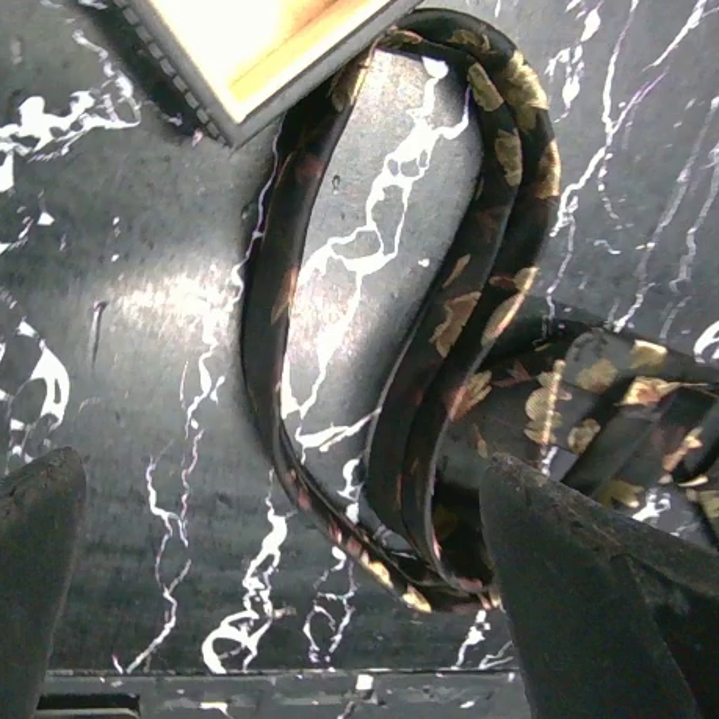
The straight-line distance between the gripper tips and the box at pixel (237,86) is 10 cm.
